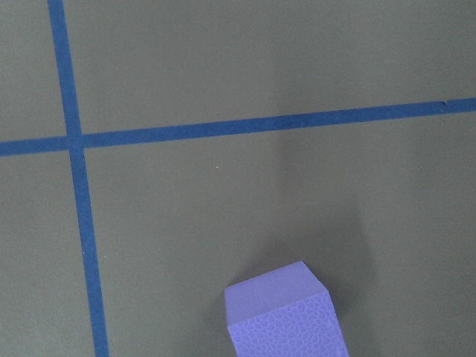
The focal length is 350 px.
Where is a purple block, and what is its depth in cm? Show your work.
Pixel: (286, 317)
Endpoints: (231, 338), (333, 306)
Span in pixels = √((333 - 231)² + (338 - 306)²) = 107 px
Actual span ≈ 6.1 cm
Distance = focal length · actual span / span in pixels = 350 · 6.1 / 107 = 20.0 cm
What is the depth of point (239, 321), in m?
0.20
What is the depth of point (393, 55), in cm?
25.0
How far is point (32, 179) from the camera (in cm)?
24.1
